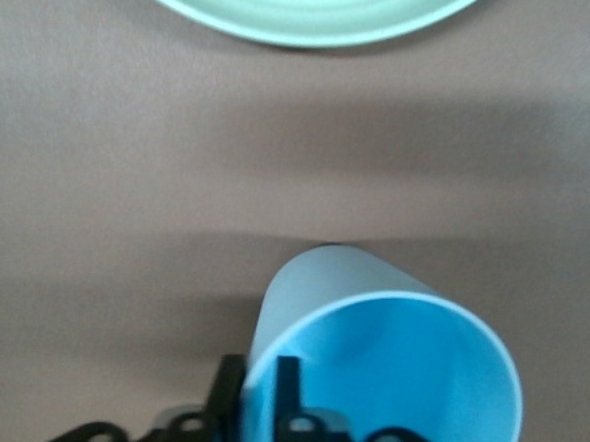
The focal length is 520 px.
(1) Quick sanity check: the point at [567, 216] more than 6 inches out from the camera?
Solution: yep
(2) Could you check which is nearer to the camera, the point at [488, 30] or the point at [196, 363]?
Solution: point at [488, 30]
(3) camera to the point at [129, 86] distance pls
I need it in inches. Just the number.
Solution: 7.9
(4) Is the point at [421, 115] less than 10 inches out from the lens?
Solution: yep
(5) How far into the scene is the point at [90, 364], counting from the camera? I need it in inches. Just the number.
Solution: 8.9
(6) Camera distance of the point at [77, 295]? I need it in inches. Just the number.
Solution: 8.6
